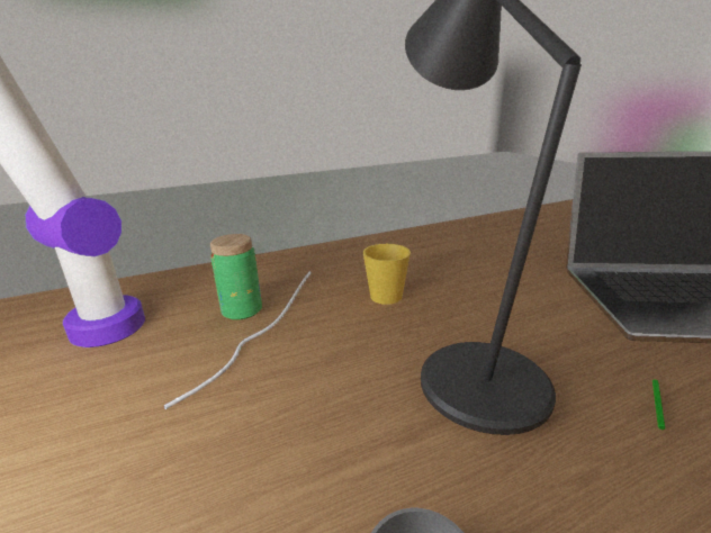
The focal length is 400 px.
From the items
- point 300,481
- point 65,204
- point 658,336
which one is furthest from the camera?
point 658,336

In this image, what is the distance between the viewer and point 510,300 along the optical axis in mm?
397

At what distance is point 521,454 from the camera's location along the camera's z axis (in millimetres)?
390

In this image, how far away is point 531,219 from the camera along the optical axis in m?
0.347

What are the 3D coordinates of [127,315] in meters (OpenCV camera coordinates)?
(-0.336, 0.072, 0.592)

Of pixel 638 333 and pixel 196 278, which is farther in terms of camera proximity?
pixel 196 278

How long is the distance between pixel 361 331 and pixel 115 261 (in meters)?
2.436

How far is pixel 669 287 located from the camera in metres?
0.670

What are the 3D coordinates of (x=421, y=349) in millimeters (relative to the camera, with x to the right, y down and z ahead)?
(91, 114, 552)

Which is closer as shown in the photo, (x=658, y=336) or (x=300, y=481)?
(x=300, y=481)

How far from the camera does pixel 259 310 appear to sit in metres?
0.647

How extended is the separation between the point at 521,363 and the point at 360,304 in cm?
27.2

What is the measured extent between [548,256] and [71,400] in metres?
0.840

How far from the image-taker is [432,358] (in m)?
0.504

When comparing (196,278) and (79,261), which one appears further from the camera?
(196,278)

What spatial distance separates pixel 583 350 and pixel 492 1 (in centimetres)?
43.6

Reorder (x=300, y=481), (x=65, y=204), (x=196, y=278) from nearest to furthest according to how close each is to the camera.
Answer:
(x=300, y=481)
(x=65, y=204)
(x=196, y=278)

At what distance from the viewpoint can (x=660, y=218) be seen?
2.366 feet

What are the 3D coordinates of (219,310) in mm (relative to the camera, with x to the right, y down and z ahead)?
(-224, 74, 664)

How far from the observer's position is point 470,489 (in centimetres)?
35.8

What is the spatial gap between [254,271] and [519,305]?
428mm

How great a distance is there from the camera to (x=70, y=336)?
574 millimetres

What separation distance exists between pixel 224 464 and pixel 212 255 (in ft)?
1.021
